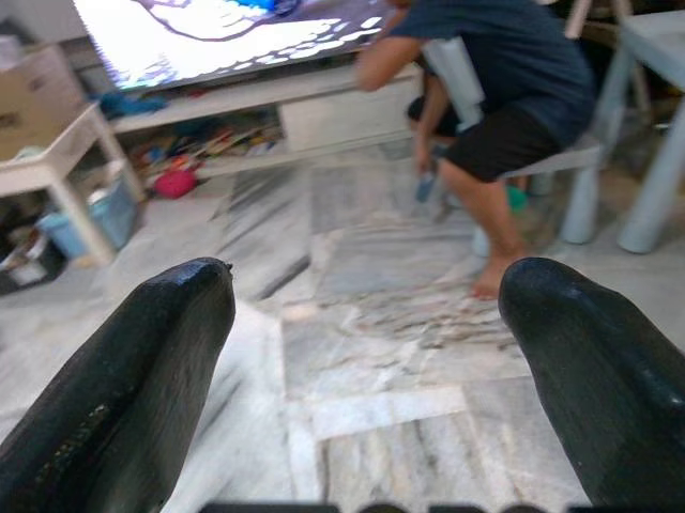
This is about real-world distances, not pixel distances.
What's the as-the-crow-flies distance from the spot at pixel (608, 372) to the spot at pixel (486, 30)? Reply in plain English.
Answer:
Roughly 95.5 centimetres in a straight line.
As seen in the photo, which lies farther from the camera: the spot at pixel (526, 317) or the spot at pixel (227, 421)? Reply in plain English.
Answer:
The spot at pixel (227, 421) is farther.
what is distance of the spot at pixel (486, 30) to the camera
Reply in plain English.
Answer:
The depth is 86.7 centimetres.
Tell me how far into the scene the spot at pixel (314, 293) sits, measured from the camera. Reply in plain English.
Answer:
That's 119.2 centimetres.
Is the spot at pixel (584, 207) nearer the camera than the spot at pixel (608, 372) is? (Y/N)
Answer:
N.
